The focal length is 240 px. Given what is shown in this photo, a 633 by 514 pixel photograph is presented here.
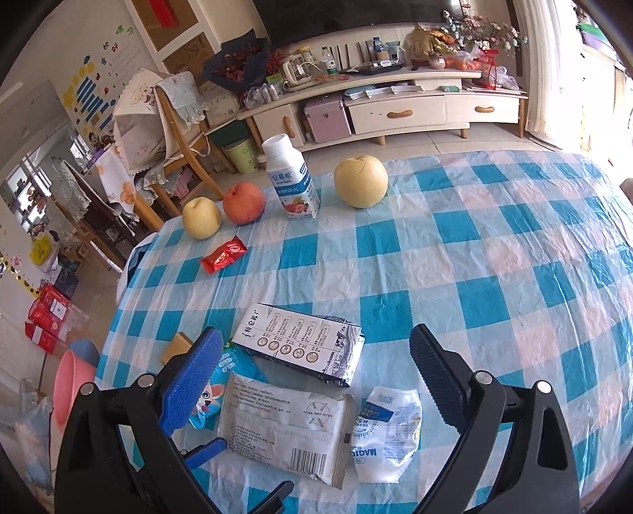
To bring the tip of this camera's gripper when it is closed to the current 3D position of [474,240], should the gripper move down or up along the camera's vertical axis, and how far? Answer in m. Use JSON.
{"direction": "up", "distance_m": 0.064}

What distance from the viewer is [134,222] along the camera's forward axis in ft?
4.157

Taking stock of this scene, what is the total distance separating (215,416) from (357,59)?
68.83 inches

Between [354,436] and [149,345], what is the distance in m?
0.354

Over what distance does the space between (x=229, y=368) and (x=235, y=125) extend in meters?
1.525

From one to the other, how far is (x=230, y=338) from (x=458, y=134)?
5.355 feet

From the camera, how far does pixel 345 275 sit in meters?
0.296

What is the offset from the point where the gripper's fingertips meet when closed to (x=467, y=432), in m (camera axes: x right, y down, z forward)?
(0.039, 0.009, -0.085)

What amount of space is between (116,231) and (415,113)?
6.953 ft

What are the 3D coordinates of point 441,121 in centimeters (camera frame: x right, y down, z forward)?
(70.8, -80.2, 109.8)

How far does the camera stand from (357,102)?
1.099 metres

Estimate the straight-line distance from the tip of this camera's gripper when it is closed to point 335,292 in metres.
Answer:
0.158

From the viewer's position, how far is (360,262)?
302 millimetres

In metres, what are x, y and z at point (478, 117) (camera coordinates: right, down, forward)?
(0.941, -0.852, 1.014)

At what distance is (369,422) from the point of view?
166mm

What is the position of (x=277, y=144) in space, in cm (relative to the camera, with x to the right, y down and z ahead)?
(-5.4, -15.6, 29.5)

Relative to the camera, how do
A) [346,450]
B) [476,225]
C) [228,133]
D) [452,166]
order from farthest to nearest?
[228,133] → [452,166] → [476,225] → [346,450]

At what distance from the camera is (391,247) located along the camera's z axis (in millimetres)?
300

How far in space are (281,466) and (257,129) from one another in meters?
1.555

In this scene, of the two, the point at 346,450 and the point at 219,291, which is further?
the point at 219,291

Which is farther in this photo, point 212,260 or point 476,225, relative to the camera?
point 212,260

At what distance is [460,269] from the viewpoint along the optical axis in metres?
0.249

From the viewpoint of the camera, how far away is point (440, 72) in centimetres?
87.8

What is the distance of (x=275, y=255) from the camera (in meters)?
0.357

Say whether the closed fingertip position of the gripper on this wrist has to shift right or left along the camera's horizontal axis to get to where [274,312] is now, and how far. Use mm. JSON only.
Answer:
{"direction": "left", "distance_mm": 48}

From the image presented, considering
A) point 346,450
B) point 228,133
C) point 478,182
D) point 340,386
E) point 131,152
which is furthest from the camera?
point 228,133

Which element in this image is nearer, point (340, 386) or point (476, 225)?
point (340, 386)
